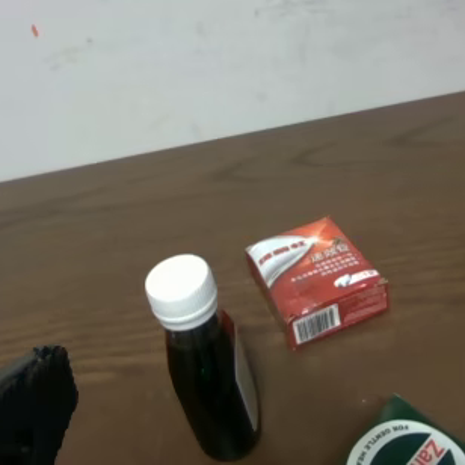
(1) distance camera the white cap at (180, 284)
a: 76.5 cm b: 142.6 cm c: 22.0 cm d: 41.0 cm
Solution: c
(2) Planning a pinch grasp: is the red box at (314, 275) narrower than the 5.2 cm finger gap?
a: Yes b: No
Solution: b
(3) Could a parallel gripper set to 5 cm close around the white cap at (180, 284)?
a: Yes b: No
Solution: a
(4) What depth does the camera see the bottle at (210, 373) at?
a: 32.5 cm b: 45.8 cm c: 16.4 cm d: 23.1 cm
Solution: d
